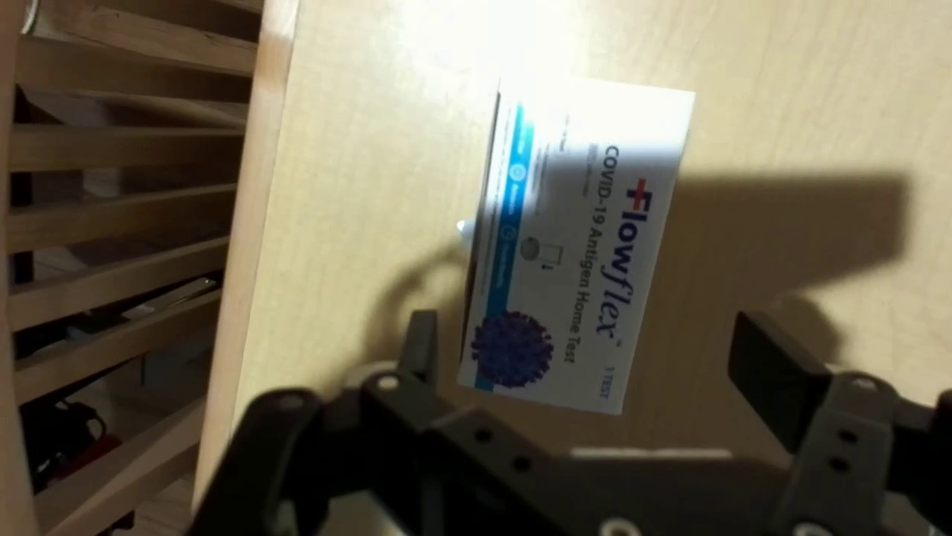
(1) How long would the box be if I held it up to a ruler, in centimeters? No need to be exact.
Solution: 11 centimeters
